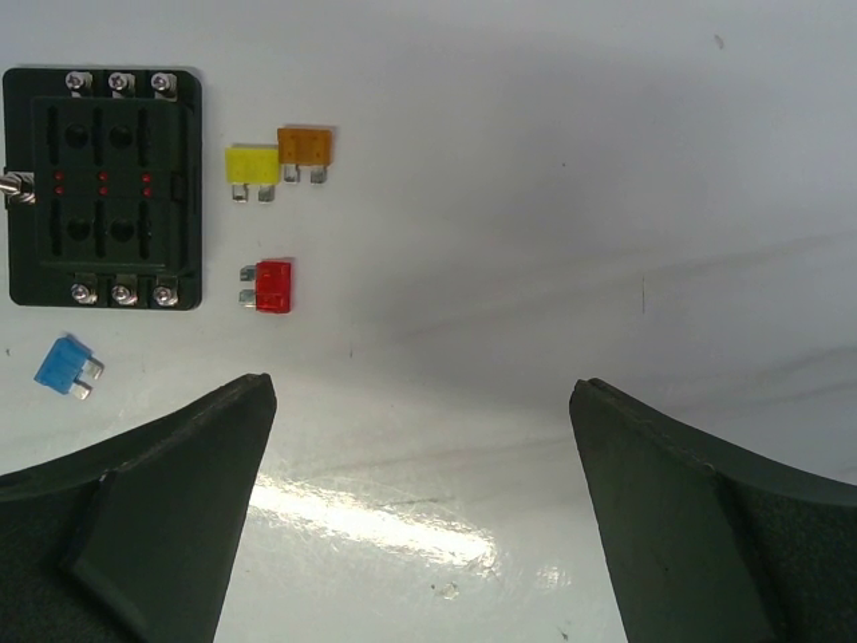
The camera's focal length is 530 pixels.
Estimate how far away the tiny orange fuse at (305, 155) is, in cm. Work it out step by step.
Physical size: about 1.8 cm
Edge pixels: (280, 155), (331, 155)
Size in the image = 331 - 280 = 51 px
Depth = focal length * physical size / size in the image = 530 * 1.8 / 51 = 18.7 cm
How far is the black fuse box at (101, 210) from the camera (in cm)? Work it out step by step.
Physical size: about 8.4 cm
Edge pixels: (101, 70), (101, 307)
Size in the image = 307 - 70 = 237 px
Depth = focal length * physical size / size in the image = 530 * 8.4 / 237 = 18.8 cm
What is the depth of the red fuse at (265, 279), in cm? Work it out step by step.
Physical size: about 1.8 cm
Edge pixels: (265, 260), (265, 311)
Size in the image = 311 - 260 = 51 px
Depth = focal length * physical size / size in the image = 530 * 1.8 / 51 = 18.7 cm
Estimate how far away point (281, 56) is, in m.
0.187
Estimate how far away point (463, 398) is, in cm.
19.5
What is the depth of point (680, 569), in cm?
8.8
